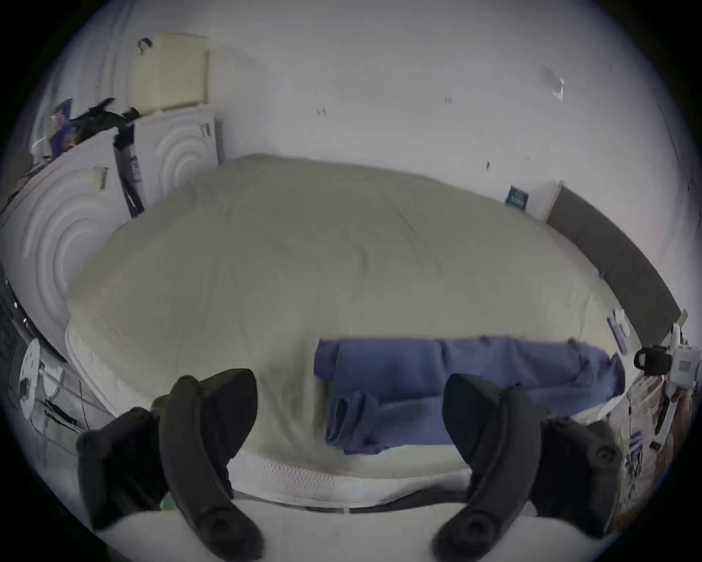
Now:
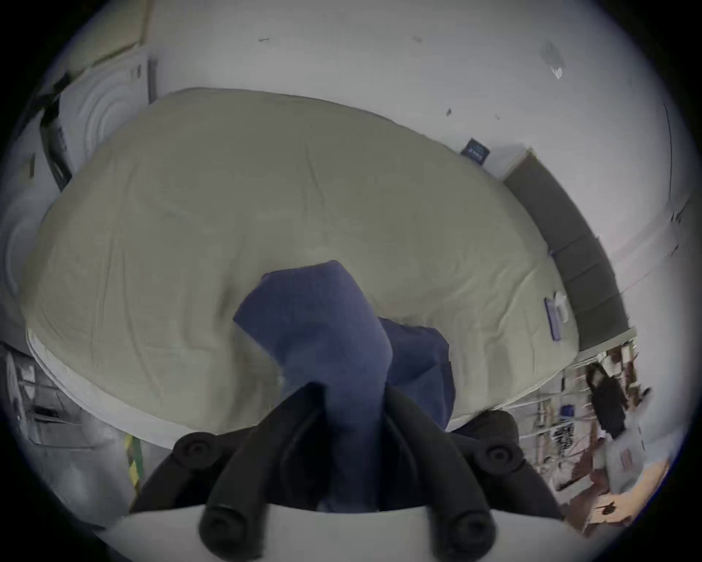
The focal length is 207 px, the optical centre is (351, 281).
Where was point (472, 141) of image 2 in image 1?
[512, 188]
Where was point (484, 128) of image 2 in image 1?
[519, 173]
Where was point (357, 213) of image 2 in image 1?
[455, 258]
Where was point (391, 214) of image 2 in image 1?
[479, 258]
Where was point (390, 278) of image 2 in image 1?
[498, 308]
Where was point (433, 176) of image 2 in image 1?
[494, 226]
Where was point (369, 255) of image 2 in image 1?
[477, 291]
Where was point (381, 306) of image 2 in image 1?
[499, 330]
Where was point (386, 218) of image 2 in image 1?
[477, 261]
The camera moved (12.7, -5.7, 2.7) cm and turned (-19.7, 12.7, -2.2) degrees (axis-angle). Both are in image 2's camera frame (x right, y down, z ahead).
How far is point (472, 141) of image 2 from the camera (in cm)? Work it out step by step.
Match in image 1: (512, 188)
Lens distortion: too large to triangulate
Depth ≈ 89.9 cm
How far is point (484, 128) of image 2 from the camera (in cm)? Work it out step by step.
Match in image 1: (519, 173)
Lens distortion: too large to triangulate
Depth ≈ 81.1 cm
